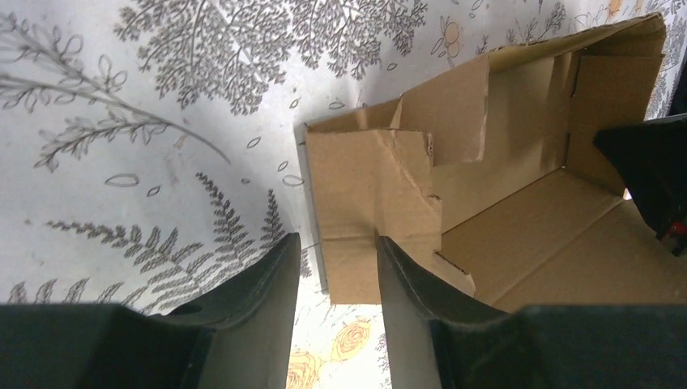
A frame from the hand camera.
After exchanging the two side halves of this picture, would the right half contain the part of the box at (478, 169)?
no
In an upside-down mirrored copy of this picture, flipped only top to bottom, which half holds the part of the flowered table cover at (163, 92): right or left?
left
